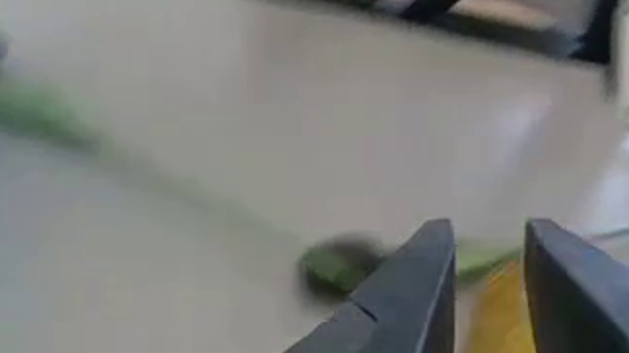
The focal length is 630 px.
Guess how far the spot at pixel (195, 78) is from the lens. [m]
around 0.50 m

closer to camera: the spot at pixel (365, 18) or the spot at pixel (453, 132)?
the spot at pixel (453, 132)

Out of the spot at pixel (391, 123) and the spot at pixel (398, 208), which one is the farther away?
the spot at pixel (391, 123)

Which lies at a shorter distance from the camera: the spot at pixel (80, 26) or the spot at pixel (472, 284)?
the spot at pixel (472, 284)

